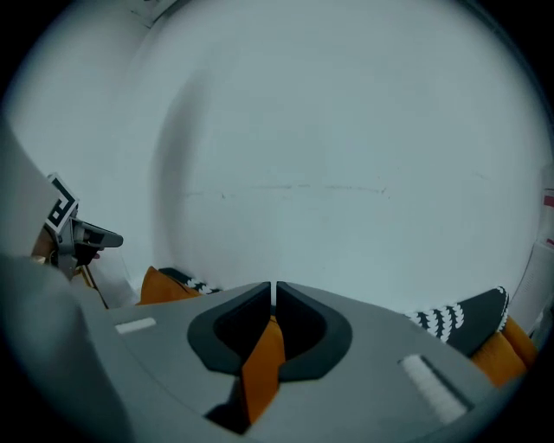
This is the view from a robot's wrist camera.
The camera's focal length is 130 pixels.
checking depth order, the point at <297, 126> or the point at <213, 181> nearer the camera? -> the point at <297, 126>
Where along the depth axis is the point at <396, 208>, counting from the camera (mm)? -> Approximately 199 mm.
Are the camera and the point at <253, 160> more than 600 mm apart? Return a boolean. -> False
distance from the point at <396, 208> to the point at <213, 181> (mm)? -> My estimate is 401 mm.
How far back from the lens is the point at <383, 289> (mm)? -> 222 mm, roughly.
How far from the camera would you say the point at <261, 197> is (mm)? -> That's 266 mm.
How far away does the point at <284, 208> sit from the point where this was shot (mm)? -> 257 mm, roughly.
